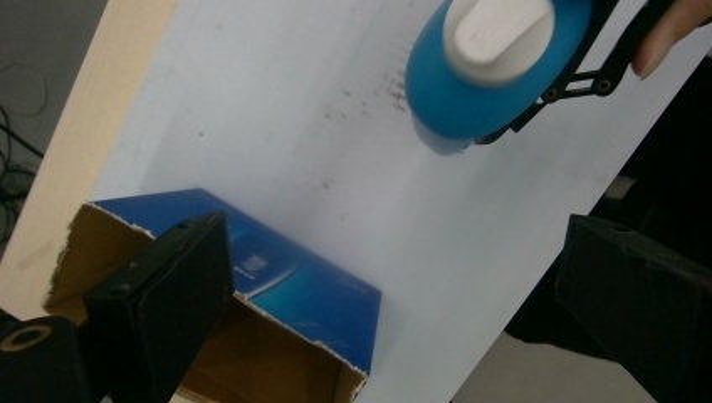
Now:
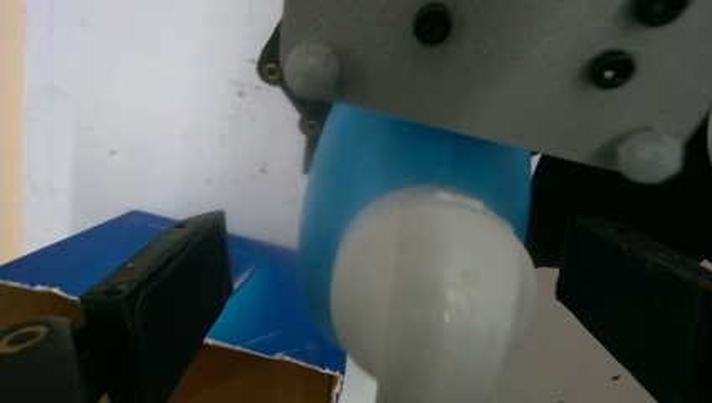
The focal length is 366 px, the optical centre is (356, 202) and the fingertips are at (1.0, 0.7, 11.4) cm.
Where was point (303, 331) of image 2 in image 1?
[338, 329]
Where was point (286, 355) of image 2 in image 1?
[324, 343]
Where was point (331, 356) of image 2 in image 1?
[360, 357]
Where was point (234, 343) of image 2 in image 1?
[283, 320]
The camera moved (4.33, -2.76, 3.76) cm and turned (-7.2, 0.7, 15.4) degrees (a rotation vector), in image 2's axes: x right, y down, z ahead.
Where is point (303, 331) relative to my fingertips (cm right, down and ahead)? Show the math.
Match in image 1: (338, 329)
Lens distortion: small
With the camera's turn undone = (338, 329) rotated by (7.2, -0.7, -15.4) degrees = (361, 281)
Disparity in x = 361 − 303 = 58 px
Pixels from centre = 361 − 356 = 5 px
Depth = (focal length × move right − pixels from centre × move ahead) ÷ disparity = (366 × 4.33 − 5 × 3.76) ÷ 58 = (1584.78 − 18.8) ÷ 58 = 1565.98 ÷ 58 = 27.0 cm
Right of the camera = (x − centre x) × depth ÷ focal length = (303 − 356) × 27.0 ÷ 366 = -3.9 cm
Down from the camera = (y − centre y) × depth ÷ focal length = (331 − 202) × 27.0 ÷ 366 = 9.5 cm
From the fingertips = (right, down, depth) − fingertips = (-3.9, 9.5, 27.0) − (1.0, 0.7, 11.4) = (-4.9, 8.8, 15.6) cm
Between the fingers? no
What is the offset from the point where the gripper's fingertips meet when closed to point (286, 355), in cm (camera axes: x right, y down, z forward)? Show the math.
Match in image 1: (324, 343)
Lens distortion: small
With the camera's turn undone = (324, 343) rotated by (7.2, -0.7, -15.4) degrees = (352, 297)
Disparity in x = 352 − 286 = 66 px
Pixels from centre = 352 − 356 = -4 px
Depth = (focal length × move right − pixels from centre × move ahead) ÷ disparity = (366 × 4.33 − (-4) × 3.76) ÷ 66 = (1584.78 − (-15.04)) ÷ 66 = 1599.82 ÷ 66 = 24.2 cm
Right of the camera = (x − centre x) × depth ÷ focal length = (286 − 356) × 24.2 ÷ 366 = -4.6 cm
Down from the camera = (y − centre y) × depth ÷ focal length = (355 − 202) × 24.2 ÷ 366 = 10.1 cm
From the fingertips = (right, down, depth) − fingertips = (-4.6, 10.1, 24.2) − (1.0, 0.7, 11.4) = (-5.6, 9.4, 12.8) cm
Between the fingers? no
